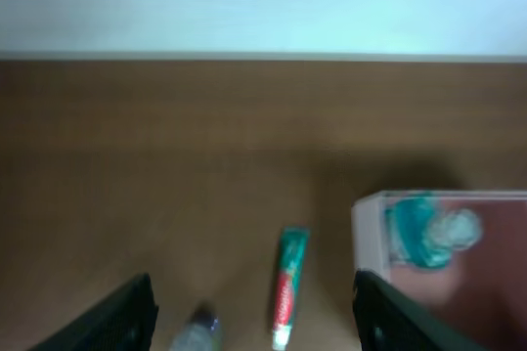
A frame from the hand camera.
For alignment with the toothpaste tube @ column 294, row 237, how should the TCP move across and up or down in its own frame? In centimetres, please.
5.0 right, 19.1 down
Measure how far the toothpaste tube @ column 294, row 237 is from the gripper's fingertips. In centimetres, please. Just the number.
34.1
